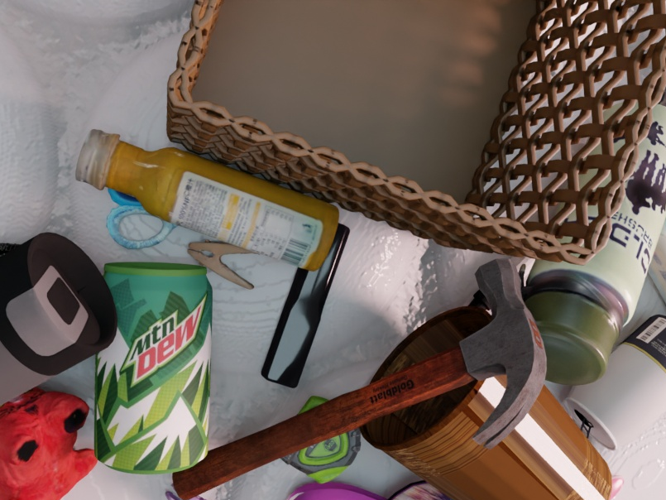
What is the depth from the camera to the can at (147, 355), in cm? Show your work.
Edges: (156, 262), (149, 474)
True size across the line of sight: about 15.5 cm
Size in pixels = sqrt((156 - 149)^2 + (474 - 262)^2) = 212 px
Focal length: about 760 px
Depth = focal length * true size / size in pixels = 760 * 15.5 / 212 = 55.6 cm
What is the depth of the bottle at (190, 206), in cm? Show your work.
Edges: (79, 155), (332, 244)
True size across the line of sight: about 19.6 cm
Size in pixels = sqrt((332 - 79)^2 + (244 - 155)^2) = 268 px
Depth = focal length * true size / size in pixels = 760 * 19.6 / 268 = 55.6 cm
